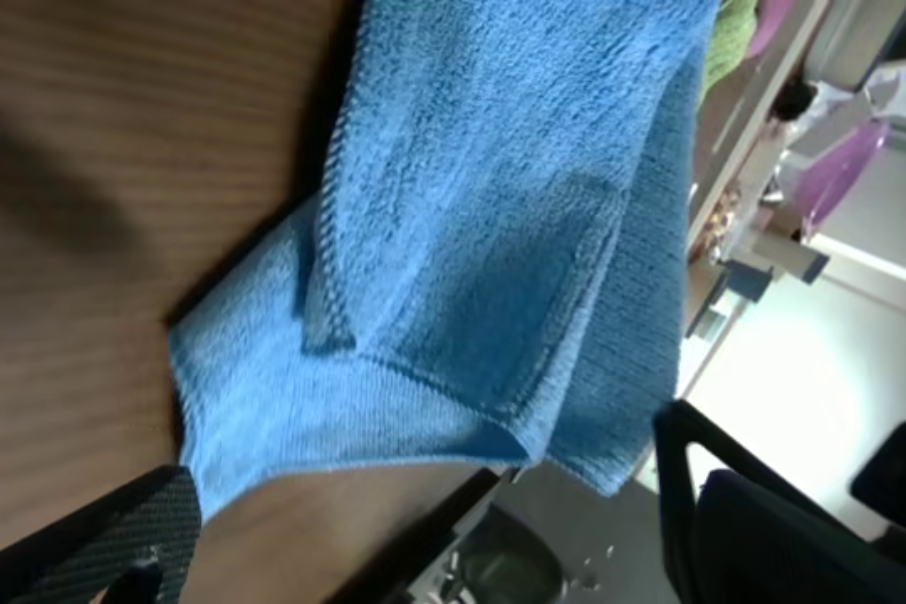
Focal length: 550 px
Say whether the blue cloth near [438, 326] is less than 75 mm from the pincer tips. no
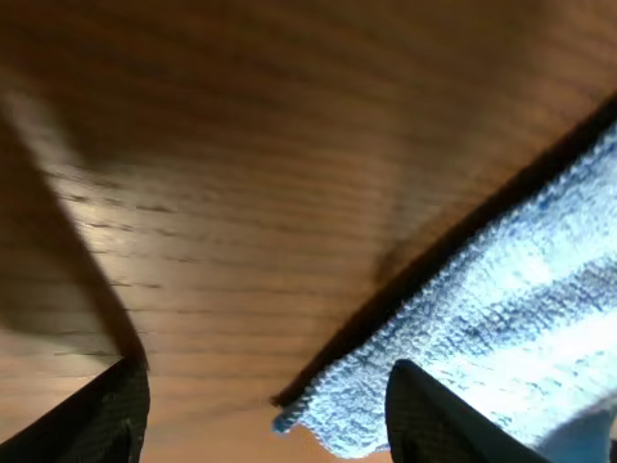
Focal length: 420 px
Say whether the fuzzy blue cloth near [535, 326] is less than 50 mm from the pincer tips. no
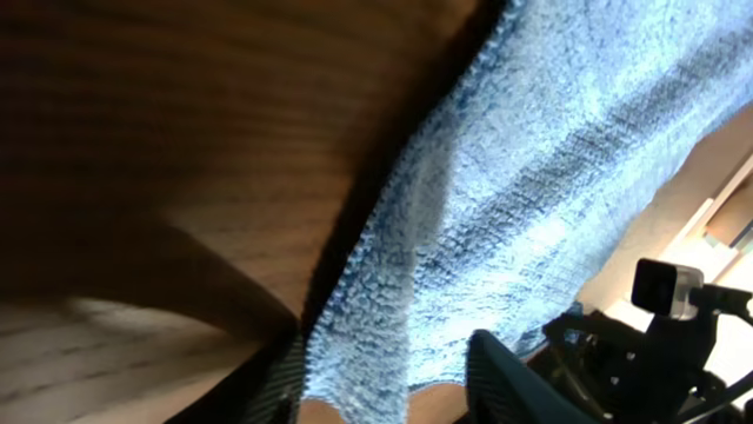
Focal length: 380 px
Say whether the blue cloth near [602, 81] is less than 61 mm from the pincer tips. no
